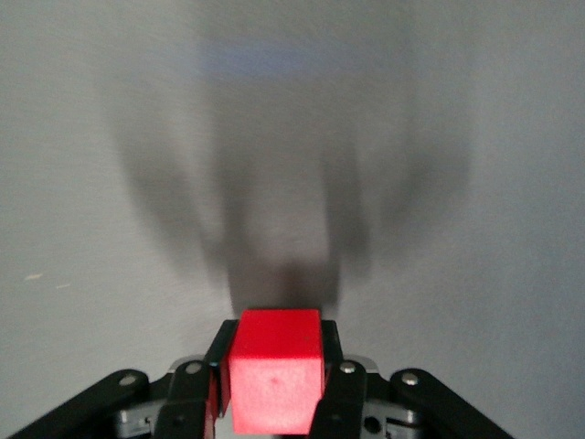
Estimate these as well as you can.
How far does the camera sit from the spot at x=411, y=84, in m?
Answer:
approximately 0.136 m
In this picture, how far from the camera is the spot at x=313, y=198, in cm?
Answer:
approximately 14.9 cm
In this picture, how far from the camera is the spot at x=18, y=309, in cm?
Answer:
approximately 15.8 cm
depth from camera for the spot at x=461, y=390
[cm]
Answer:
approximately 18.6 cm
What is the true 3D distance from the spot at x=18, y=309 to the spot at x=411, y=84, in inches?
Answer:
approximately 7.6 in
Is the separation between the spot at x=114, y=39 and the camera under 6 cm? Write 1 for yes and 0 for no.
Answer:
0
